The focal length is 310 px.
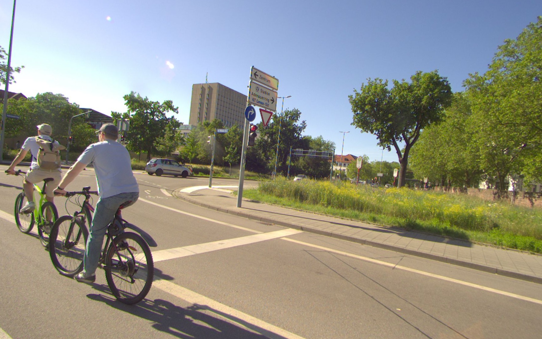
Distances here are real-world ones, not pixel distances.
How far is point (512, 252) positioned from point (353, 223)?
4.67m

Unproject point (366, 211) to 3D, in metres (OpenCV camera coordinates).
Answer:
(4.06, 1.73, 13.18)

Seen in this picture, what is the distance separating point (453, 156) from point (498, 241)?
113 ft

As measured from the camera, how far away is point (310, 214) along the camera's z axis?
12281mm

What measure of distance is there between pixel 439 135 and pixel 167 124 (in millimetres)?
43498

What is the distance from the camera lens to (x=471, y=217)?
11618 mm

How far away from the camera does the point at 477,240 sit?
385 inches

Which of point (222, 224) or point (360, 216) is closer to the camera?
point (222, 224)

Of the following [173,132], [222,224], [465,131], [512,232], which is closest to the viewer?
[222,224]

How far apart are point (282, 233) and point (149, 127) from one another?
47372mm

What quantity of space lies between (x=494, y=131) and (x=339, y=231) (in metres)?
33.1

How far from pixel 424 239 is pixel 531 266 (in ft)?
8.56

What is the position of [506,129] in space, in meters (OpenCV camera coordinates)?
(26.03, -4.21, 34.39)

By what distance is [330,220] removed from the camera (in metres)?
11.4

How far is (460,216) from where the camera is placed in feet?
37.5

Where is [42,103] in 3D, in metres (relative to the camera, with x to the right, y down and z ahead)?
(-28.54, -7.91, 39.60)

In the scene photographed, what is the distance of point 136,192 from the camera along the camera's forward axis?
3349mm

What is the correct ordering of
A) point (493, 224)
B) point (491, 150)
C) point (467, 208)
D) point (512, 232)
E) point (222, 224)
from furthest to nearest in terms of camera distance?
point (491, 150) > point (467, 208) > point (493, 224) > point (512, 232) > point (222, 224)

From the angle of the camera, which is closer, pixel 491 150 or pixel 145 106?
pixel 491 150

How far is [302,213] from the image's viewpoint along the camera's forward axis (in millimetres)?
12345

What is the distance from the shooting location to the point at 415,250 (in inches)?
317

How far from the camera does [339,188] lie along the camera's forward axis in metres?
15.5

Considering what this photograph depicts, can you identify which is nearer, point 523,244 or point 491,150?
point 523,244
